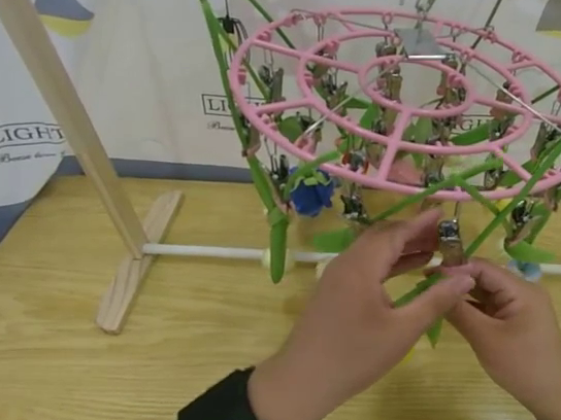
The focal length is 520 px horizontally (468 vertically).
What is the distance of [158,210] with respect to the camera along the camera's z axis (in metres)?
0.71

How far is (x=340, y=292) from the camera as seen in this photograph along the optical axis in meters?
0.31

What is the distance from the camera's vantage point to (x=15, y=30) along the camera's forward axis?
420 mm

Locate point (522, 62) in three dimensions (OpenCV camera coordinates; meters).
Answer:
(0.229, -0.157, 0.451)

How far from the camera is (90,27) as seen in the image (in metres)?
0.58

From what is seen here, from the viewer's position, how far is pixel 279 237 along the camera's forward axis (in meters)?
0.45

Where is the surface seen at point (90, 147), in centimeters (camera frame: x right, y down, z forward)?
(-17.3, -6.6, 52.8)

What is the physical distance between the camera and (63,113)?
1.610 ft

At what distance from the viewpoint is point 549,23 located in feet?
1.70

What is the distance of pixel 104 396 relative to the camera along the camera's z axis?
549 mm

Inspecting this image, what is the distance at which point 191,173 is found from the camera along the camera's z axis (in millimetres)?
731
